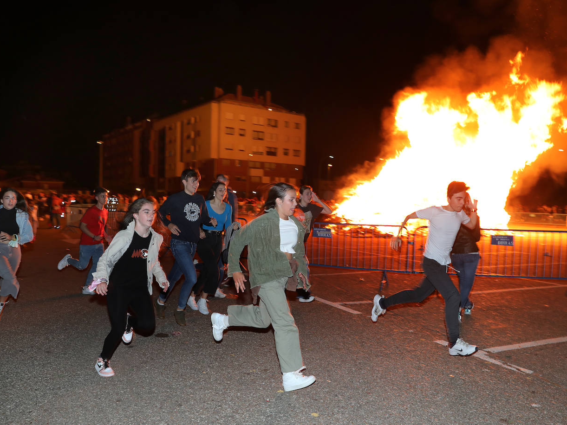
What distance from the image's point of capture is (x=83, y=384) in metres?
3.93

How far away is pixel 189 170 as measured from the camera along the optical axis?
6207mm

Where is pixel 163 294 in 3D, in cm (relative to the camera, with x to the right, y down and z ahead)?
(-166, 113, 618)

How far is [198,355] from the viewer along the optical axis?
4.80 meters

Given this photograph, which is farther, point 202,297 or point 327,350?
point 202,297

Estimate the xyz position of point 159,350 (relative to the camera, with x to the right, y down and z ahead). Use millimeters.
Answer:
(-1367, 1522, 4904)

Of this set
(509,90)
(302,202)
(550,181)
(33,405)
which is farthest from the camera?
(550,181)

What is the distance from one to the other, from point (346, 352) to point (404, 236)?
1401cm

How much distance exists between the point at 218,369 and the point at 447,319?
2501 millimetres

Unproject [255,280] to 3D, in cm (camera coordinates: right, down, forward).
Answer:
(-27, 64, 423)

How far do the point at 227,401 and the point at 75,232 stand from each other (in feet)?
64.9

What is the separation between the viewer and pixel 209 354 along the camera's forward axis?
4837 mm

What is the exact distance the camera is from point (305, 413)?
353 centimetres

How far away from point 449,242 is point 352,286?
3945mm

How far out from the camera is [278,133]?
69378mm

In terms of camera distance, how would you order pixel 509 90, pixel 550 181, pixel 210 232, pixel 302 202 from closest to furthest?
pixel 210 232 → pixel 302 202 → pixel 509 90 → pixel 550 181

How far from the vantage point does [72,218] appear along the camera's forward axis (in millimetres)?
24183

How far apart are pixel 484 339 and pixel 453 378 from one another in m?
1.57

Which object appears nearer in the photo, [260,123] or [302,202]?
[302,202]

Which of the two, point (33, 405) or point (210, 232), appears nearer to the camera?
point (33, 405)

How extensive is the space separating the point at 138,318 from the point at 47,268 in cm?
722

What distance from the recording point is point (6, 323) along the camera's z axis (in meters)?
5.77

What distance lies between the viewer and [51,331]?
548 centimetres
